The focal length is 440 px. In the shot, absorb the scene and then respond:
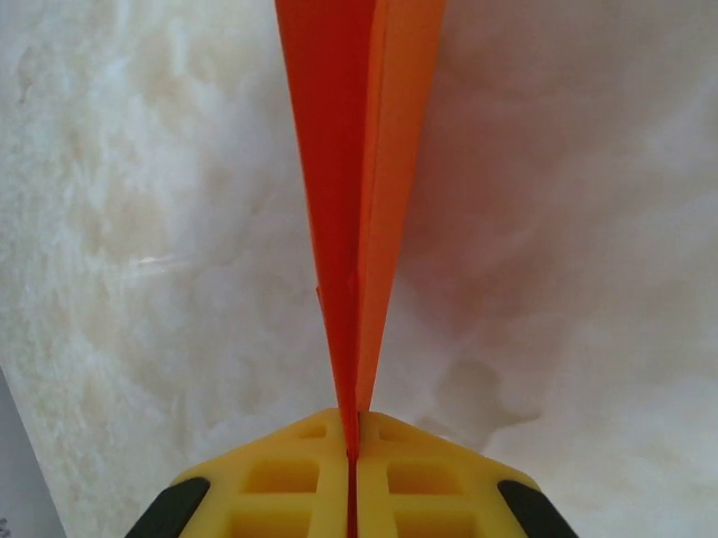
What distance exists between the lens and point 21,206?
38.7cm

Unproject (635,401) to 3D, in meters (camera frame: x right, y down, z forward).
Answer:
(0.073, 0.033, 0.112)

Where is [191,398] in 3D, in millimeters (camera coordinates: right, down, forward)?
(-92, 72, 253)

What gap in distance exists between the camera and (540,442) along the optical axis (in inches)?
5.10

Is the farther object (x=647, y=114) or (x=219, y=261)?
(x=219, y=261)

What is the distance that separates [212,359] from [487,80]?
0.185 meters

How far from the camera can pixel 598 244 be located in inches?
4.41

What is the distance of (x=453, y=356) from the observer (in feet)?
0.469

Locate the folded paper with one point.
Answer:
[359, 201]

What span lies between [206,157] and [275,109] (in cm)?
5.1

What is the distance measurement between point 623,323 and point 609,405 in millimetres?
23

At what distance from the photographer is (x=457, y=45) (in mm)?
126

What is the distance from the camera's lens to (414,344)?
0.152m

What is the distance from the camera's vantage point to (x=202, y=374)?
0.792 feet

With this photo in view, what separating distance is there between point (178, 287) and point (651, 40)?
225 millimetres

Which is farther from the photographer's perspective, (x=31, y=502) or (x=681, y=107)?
(x=31, y=502)

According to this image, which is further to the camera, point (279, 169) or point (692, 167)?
point (279, 169)

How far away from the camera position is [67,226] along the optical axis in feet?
1.073
